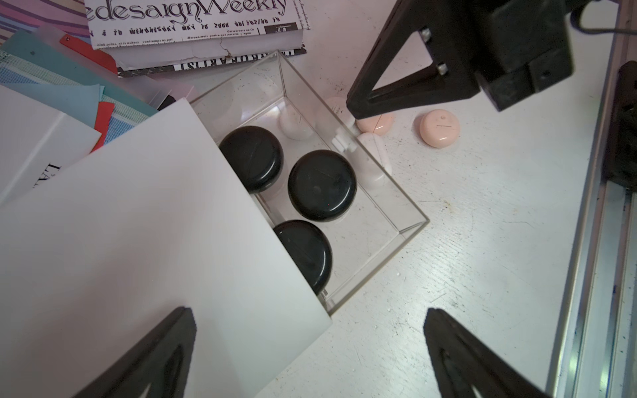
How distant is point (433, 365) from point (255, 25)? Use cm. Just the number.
35.9
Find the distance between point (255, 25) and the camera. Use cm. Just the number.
28.8
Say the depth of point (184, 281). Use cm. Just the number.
11.1
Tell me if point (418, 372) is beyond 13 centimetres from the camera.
Yes.
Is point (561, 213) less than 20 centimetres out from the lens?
No.
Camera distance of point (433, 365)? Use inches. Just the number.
3.6
